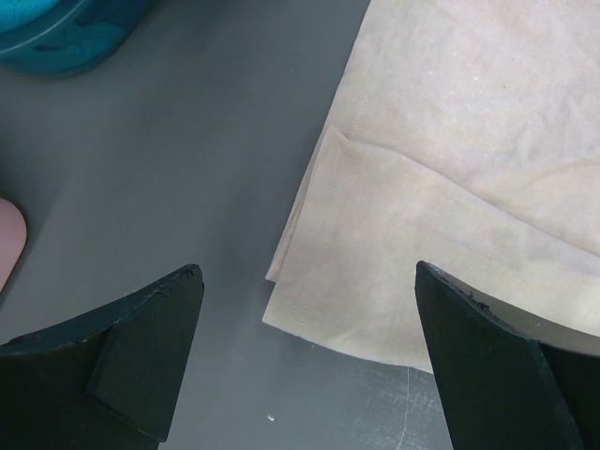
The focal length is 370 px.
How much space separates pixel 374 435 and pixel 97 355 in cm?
19.0

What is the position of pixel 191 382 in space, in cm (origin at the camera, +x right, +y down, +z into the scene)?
(-6.8, 9.5, 22.0)

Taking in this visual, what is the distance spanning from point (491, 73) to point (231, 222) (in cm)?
19.6

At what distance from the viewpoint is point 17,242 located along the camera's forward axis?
21.9 centimetres

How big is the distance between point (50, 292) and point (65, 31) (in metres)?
0.152

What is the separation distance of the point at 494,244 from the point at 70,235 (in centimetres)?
26.6

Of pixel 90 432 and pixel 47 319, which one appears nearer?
pixel 90 432

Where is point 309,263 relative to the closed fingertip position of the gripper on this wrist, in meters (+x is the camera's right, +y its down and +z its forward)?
(0.002, 0.004, 0.074)

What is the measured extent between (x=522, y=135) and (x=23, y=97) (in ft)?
1.079

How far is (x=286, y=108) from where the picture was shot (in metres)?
0.240

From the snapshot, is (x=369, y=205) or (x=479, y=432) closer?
(x=479, y=432)

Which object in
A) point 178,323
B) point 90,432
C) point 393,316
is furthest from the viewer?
point 393,316

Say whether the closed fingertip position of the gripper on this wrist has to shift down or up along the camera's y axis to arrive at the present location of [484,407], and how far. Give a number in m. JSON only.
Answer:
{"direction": "down", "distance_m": 0.026}

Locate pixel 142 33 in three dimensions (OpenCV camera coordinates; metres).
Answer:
(-0.110, -0.131, 0.246)

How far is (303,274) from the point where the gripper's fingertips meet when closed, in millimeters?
72

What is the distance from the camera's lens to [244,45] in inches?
9.65

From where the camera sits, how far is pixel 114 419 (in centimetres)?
8.4

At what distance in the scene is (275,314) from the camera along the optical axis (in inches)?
8.35

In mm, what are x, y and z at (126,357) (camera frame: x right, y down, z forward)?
(-44, 32, 89)

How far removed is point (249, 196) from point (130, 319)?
14.9cm

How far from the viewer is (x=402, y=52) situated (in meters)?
0.242

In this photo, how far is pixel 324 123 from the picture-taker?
0.238 m

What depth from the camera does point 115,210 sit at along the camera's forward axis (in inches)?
9.15

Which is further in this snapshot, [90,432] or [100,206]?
[100,206]

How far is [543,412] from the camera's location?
6.7 centimetres

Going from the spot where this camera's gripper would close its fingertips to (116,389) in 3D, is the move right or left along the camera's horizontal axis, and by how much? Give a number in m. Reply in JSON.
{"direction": "left", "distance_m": 0.045}

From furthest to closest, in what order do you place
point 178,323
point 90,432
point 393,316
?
point 393,316 → point 178,323 → point 90,432
